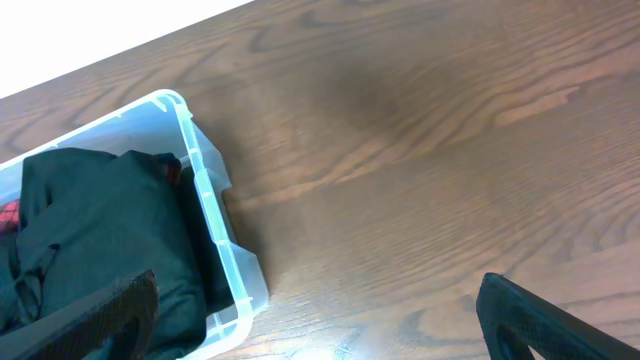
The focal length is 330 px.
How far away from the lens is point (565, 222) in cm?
38.3

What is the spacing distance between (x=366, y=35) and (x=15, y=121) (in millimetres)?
607

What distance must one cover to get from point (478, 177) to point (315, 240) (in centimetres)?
22.4

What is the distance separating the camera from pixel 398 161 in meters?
0.434

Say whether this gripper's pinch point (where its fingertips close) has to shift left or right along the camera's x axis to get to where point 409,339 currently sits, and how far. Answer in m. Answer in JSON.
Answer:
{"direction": "right", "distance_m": 0.108}

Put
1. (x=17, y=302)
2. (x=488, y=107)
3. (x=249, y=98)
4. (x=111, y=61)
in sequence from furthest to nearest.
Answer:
1. (x=111, y=61)
2. (x=249, y=98)
3. (x=488, y=107)
4. (x=17, y=302)

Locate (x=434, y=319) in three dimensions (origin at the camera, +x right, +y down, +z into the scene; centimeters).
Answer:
(13.7, 16.5, 37.7)

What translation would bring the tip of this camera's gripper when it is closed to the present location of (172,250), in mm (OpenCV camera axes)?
(-134, 32, 206)

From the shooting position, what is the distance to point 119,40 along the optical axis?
21.16 inches

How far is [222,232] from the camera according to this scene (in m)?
0.306

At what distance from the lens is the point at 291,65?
500 millimetres

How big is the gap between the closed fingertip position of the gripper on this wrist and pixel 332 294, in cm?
32.7

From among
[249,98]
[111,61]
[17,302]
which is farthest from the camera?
[111,61]

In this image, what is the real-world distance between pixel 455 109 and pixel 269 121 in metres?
0.262

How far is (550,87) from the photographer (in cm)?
42.9

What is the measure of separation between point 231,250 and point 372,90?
30.1 cm

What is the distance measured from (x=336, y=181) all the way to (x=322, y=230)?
68 mm

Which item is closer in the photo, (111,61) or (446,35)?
(446,35)

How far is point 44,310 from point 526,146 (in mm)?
564

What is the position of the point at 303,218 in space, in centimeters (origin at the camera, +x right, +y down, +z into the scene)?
(-1.8, 5.3, 43.3)

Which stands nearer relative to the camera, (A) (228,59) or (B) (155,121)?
(B) (155,121)

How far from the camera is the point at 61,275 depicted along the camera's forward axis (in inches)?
12.14

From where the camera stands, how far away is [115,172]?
0.311 m

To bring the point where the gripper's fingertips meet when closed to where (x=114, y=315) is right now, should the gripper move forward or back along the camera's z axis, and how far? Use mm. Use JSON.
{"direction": "back", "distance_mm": 20}

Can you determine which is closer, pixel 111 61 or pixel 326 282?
pixel 326 282

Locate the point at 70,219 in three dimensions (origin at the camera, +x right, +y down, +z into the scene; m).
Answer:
(-0.240, 0.040, 0.313)

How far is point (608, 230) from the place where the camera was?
37.3 cm
